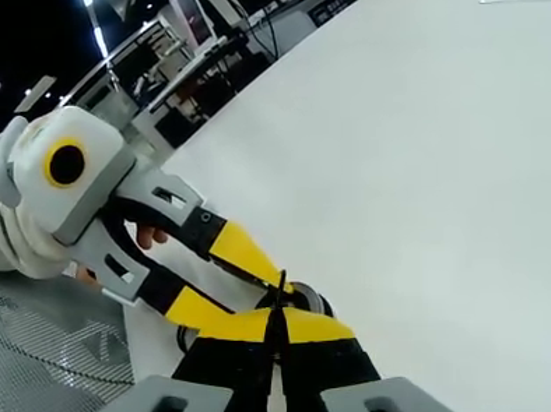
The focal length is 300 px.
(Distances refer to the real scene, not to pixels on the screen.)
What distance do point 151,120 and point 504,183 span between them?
4052mm

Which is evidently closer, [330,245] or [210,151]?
[330,245]

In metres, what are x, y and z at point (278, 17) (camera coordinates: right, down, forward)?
(0.034, -1.374, 1.857)

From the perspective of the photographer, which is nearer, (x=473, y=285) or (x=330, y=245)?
(x=473, y=285)

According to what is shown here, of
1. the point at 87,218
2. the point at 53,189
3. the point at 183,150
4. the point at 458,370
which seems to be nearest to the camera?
the point at 458,370

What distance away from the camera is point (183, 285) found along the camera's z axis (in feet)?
0.456

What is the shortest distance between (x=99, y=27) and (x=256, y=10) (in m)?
3.049

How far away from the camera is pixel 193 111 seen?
3763 mm

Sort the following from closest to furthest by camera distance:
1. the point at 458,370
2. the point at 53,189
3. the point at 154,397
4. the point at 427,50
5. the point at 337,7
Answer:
the point at 154,397 < the point at 458,370 < the point at 53,189 < the point at 427,50 < the point at 337,7

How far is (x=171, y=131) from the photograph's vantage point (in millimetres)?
3736

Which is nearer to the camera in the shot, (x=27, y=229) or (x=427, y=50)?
(x=27, y=229)

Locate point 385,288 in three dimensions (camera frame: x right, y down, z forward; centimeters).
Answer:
(5.4, 4.1, 13.5)

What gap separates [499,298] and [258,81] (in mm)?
581

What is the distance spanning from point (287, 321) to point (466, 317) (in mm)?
75

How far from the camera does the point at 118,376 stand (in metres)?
0.215

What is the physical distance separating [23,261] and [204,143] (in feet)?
1.168

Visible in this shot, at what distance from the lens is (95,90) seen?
4244mm

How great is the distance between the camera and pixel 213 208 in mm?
299

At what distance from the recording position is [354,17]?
0.533 metres

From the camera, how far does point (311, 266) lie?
0.175 metres

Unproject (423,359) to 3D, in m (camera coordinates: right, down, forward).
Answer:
(0.060, 0.065, 0.100)

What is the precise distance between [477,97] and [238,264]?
7.96 inches

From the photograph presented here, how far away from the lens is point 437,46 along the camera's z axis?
0.829ft
